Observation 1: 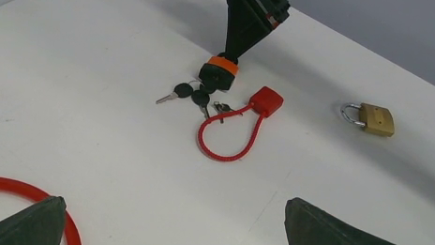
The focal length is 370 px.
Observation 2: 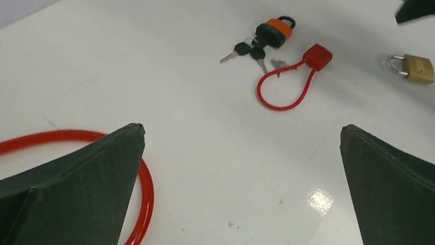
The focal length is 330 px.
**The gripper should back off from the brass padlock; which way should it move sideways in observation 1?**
left

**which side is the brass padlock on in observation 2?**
right

